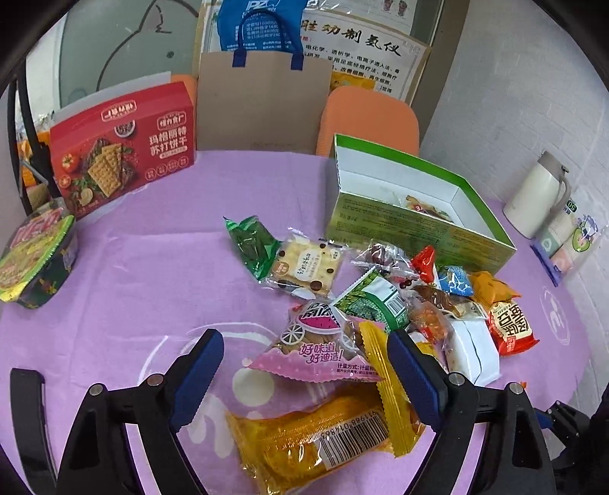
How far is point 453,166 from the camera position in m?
0.811

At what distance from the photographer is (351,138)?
1.168 ft

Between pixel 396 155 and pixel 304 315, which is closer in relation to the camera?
pixel 304 315

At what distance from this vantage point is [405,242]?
25.4 cm

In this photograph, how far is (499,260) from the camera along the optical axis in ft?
0.838

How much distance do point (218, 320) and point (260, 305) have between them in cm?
4.0

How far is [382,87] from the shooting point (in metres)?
0.779

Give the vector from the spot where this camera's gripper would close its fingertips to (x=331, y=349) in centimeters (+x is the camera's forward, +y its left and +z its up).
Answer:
(0.2, -1.5, -1.4)

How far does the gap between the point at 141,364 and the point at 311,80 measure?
816 mm

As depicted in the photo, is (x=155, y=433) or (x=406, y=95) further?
(x=406, y=95)

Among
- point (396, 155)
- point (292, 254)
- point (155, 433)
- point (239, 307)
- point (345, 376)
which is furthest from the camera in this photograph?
point (396, 155)

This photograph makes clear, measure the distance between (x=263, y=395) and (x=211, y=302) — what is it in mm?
91

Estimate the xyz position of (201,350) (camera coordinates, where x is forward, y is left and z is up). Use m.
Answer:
(0.088, 0.044, -0.035)

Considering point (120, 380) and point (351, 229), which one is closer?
point (120, 380)

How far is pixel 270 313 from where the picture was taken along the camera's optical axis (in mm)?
197

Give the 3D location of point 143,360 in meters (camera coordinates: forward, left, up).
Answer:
(0.144, 0.130, -0.074)

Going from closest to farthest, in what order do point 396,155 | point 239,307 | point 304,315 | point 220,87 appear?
1. point 304,315
2. point 239,307
3. point 396,155
4. point 220,87

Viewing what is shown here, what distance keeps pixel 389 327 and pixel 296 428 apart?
108mm

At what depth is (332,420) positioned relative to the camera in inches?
4.52

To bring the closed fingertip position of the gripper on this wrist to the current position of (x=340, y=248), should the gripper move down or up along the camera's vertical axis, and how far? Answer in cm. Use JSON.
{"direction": "up", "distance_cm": 5.5}

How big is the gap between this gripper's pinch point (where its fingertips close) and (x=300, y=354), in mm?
17

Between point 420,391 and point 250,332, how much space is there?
5.55 inches

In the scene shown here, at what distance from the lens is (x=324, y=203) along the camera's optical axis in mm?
319

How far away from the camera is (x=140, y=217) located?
0.796 ft

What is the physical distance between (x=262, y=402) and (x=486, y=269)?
13.33 inches

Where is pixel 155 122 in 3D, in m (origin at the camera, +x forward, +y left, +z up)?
(0.236, 0.216, 0.208)

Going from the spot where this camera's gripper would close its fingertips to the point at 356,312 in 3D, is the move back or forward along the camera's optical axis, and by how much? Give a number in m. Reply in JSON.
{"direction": "forward", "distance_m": 0.050}
